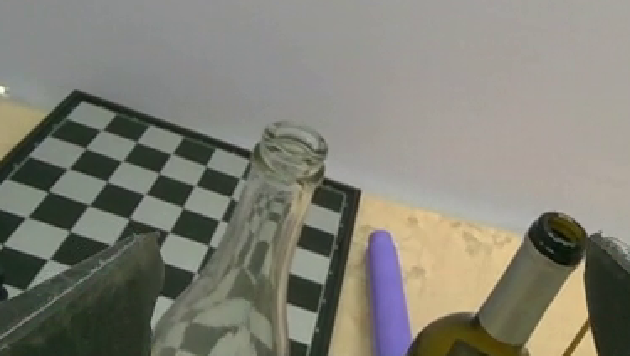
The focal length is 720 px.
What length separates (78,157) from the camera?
0.693 m

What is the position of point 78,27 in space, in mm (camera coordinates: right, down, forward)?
(-234, -152, 749)

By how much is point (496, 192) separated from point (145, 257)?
2.443ft

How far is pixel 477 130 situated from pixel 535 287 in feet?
1.569

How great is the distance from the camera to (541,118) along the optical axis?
78.6cm

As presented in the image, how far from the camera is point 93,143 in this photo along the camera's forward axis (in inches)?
28.10

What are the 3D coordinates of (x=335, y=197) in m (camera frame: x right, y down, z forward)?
(0.023, 0.019, 0.760)

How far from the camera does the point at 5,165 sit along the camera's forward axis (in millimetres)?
659

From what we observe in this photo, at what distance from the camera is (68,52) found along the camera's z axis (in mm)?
766

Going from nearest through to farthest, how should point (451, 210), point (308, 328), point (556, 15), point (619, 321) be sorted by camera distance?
point (619, 321) → point (308, 328) → point (556, 15) → point (451, 210)

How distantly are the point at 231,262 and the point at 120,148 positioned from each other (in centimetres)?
41.3

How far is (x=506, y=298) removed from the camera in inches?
13.83

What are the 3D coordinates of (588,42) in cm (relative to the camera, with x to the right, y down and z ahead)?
(29.2, -14.4, 73.2)

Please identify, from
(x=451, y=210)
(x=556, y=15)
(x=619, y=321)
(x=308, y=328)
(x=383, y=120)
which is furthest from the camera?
(x=451, y=210)

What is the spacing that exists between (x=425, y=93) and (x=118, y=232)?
13.59 inches

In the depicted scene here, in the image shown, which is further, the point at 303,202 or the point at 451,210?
the point at 451,210

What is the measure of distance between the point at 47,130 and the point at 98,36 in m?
0.111

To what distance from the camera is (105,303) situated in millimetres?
125

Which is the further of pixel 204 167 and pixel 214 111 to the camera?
pixel 214 111

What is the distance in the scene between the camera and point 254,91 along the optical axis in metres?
0.782

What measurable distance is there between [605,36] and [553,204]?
0.222m

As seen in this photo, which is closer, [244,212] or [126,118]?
[244,212]

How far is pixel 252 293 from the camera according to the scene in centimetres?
34.6
